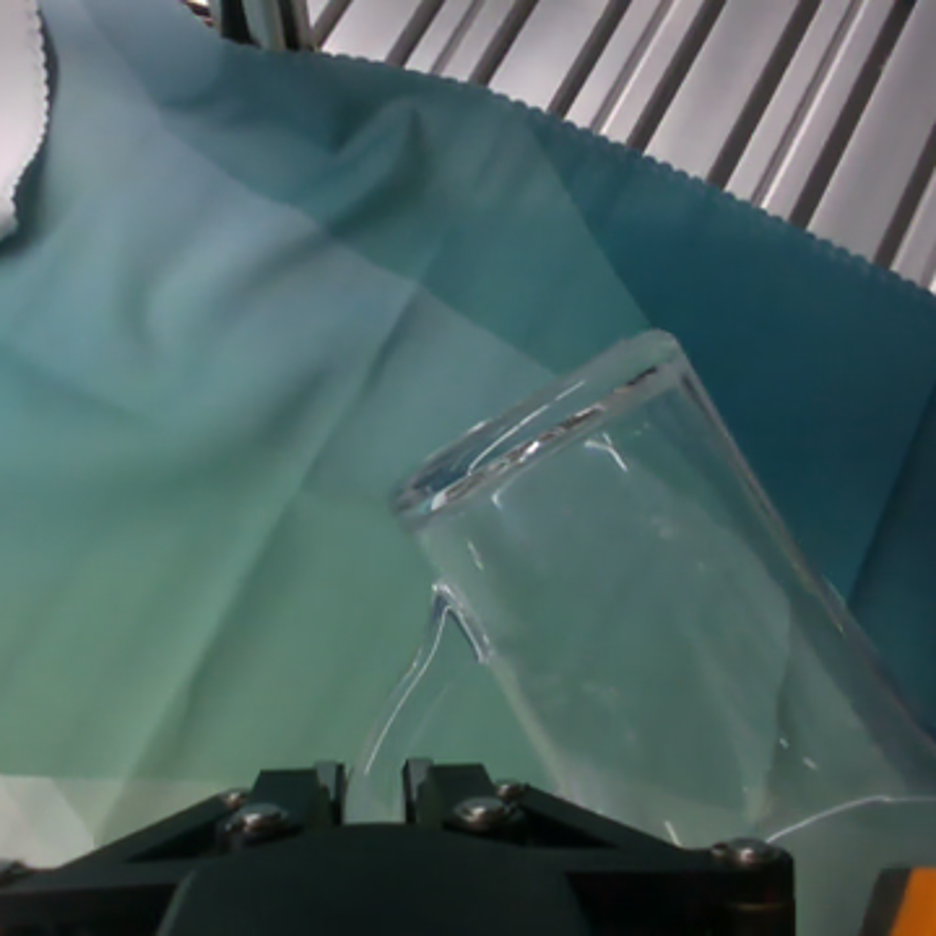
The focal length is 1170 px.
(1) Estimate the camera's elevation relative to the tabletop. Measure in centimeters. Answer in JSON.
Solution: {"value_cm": 46.5}
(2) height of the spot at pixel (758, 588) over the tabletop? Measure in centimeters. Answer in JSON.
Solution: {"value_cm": 3.7}
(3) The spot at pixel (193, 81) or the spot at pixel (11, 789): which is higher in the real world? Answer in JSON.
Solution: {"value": "spot at pixel (193, 81)"}
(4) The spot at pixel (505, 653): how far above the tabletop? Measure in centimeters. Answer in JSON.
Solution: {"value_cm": 1.5}
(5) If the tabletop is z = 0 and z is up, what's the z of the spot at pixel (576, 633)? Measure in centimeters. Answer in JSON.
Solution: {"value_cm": 2.6}
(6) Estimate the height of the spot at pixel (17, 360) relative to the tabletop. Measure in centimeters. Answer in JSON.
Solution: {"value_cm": 0.0}
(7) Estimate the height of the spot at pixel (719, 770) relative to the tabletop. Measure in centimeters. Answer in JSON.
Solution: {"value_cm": 2.8}
